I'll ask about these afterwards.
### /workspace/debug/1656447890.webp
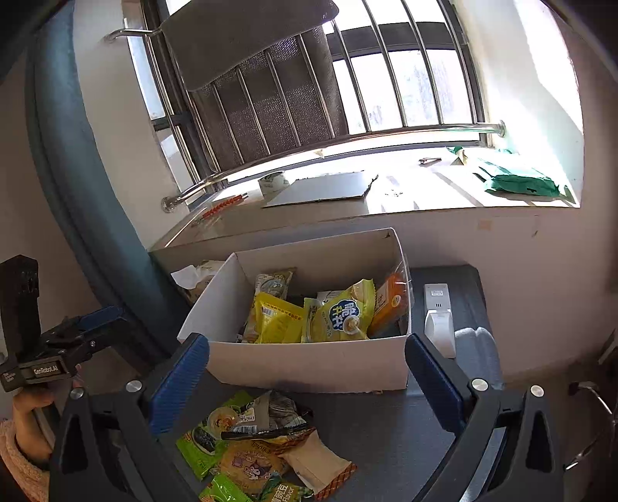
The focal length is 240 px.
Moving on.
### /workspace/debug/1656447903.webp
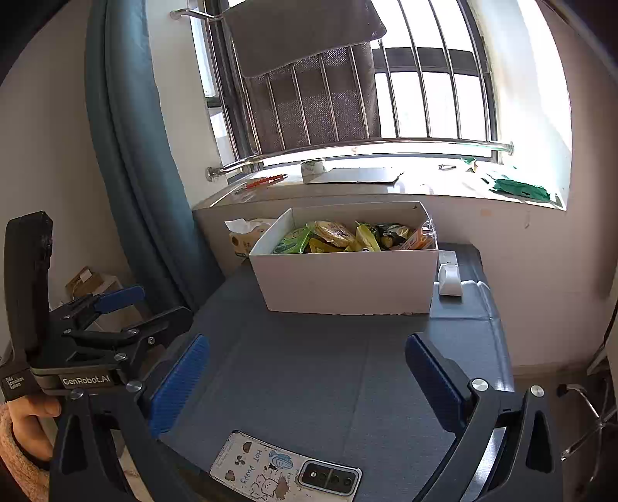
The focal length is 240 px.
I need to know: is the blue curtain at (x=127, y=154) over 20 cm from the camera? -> Yes.
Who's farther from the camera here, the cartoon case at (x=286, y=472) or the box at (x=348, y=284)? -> The box.
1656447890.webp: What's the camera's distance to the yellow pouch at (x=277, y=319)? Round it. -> About 32 cm.
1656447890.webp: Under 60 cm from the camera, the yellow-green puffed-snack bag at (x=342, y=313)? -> Yes.
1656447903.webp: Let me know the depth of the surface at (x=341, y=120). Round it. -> About 83 cm.
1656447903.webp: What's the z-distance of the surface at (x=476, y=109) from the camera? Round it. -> About 58 cm.
